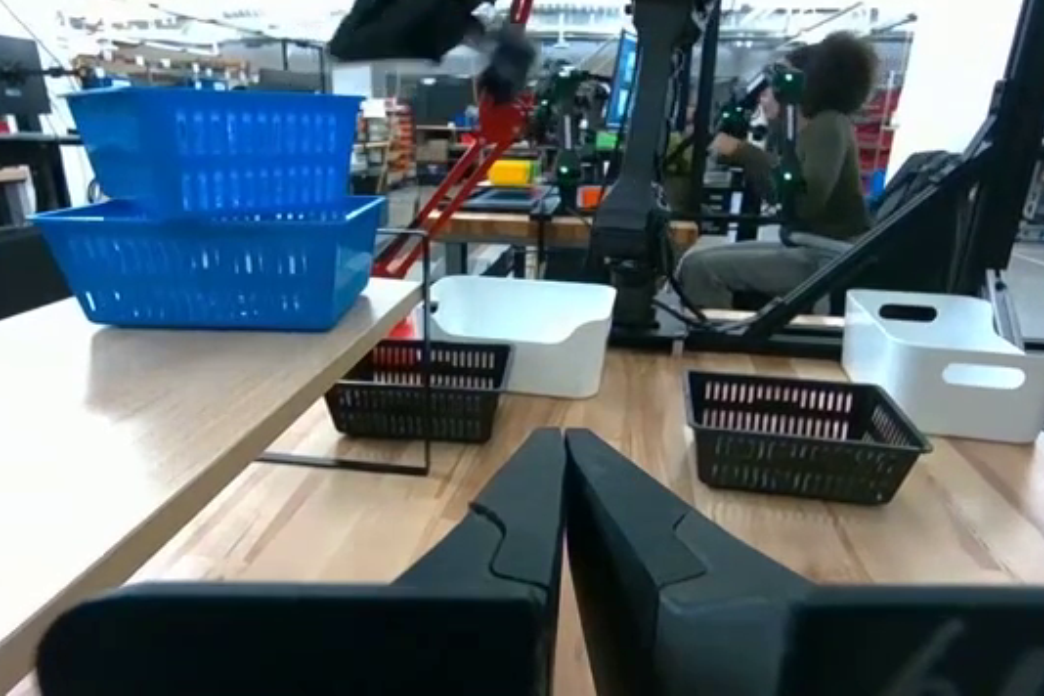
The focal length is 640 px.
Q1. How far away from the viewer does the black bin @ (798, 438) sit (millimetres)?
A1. 429

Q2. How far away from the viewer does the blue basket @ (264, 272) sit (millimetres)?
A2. 331

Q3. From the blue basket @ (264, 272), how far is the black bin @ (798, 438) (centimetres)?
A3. 35.3

